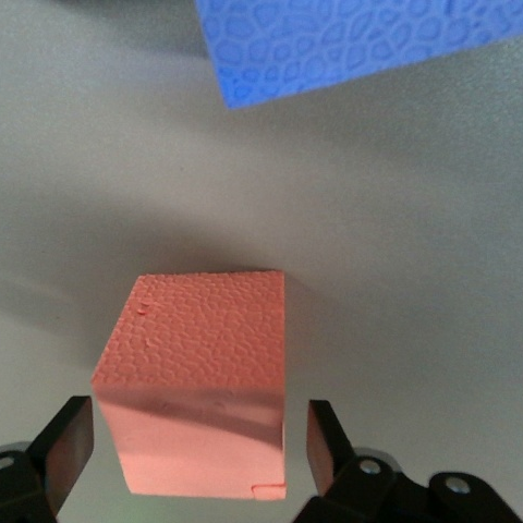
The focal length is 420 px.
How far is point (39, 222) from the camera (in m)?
0.167
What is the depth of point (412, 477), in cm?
23.9
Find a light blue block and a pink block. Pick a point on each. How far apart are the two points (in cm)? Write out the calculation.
Light blue block: at (272, 48), depth ≈ 7.4 cm
Pink block: at (187, 378), depth ≈ 12.7 cm
Gap across the image ≈ 7.5 cm
Depth gap = 12.7 - 7.4 = 5.3 cm
Straight-line distance = √(gap across the image² + depth gap²) = √(7.5² + 5.3²) = 9.2 cm
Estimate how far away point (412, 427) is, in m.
0.216
